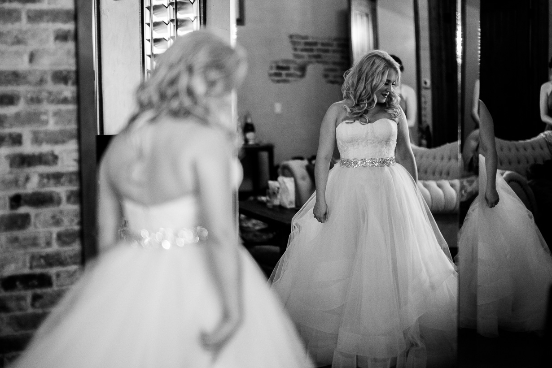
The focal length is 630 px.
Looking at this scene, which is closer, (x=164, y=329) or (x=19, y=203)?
(x=164, y=329)

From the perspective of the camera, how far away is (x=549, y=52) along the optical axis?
2626 mm

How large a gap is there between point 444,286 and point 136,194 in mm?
2152

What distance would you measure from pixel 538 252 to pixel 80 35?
6.86 ft

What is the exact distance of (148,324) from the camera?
159 cm

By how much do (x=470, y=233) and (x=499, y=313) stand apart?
0.39 meters

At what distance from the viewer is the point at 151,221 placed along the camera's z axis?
1.67 meters

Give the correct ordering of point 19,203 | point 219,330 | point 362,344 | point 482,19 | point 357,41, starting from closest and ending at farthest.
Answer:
point 219,330 → point 19,203 → point 482,19 → point 362,344 → point 357,41

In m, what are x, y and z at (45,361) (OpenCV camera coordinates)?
(-0.59, 0.45, 1.59)

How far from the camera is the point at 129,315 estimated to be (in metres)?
1.61

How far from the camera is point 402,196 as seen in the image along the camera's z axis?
3.50 metres

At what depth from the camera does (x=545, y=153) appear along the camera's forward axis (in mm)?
2743

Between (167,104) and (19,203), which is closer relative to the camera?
(167,104)

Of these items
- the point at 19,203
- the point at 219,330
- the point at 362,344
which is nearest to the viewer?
the point at 219,330

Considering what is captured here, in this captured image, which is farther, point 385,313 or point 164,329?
point 385,313

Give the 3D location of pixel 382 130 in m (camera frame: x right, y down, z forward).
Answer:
(0.60, -0.30, 3.57)

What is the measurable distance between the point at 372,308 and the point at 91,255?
1.53m

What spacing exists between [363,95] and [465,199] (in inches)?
42.7

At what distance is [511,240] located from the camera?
2868 millimetres

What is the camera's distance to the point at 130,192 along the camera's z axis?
1666 mm

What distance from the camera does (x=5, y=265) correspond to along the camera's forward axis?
2.15 metres

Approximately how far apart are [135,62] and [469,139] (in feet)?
5.06

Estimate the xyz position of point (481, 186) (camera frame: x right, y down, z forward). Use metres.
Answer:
(0.88, 0.01, 2.73)
